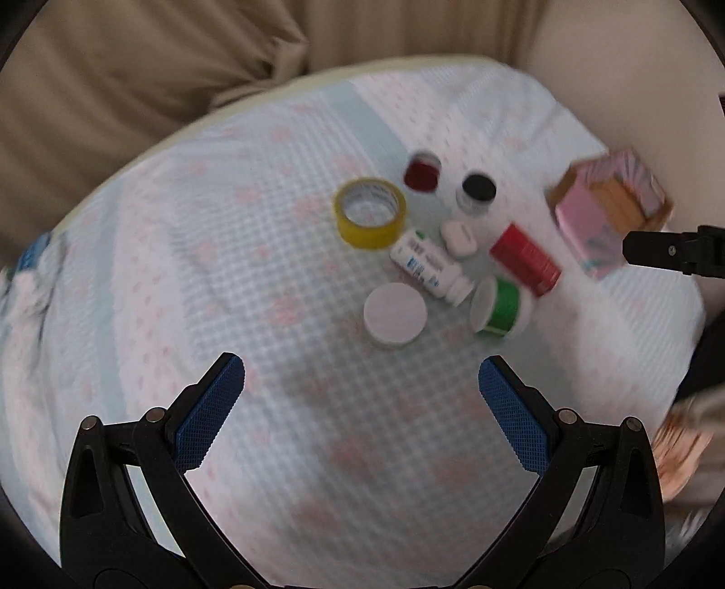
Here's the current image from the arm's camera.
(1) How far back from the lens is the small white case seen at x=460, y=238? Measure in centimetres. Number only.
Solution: 35.9
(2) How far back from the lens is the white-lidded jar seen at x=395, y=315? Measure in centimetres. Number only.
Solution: 30.8
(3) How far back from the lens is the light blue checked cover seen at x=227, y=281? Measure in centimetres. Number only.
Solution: 34.7
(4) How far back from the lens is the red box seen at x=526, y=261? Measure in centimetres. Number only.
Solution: 32.1
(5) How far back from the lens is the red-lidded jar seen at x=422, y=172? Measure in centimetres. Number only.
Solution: 37.9
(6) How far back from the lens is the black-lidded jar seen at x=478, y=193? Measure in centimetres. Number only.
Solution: 36.1
